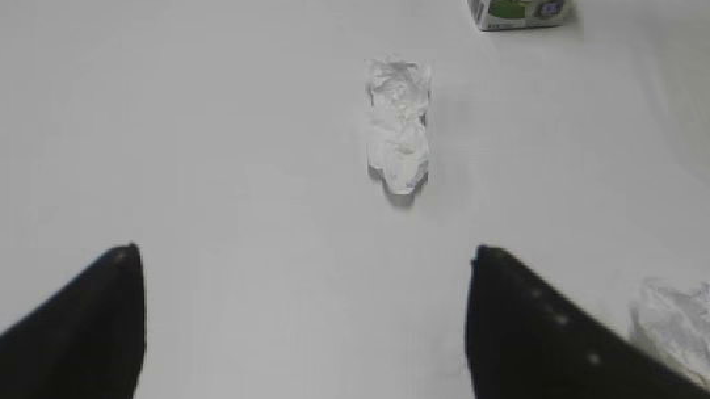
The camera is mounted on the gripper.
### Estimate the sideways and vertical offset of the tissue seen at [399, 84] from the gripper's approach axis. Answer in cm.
6.6 centimeters right, 5.4 centimeters down

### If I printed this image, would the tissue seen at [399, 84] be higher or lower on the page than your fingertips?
higher

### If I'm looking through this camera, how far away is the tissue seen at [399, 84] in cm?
roughly 41.6 centimeters

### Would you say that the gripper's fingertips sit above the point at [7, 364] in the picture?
yes

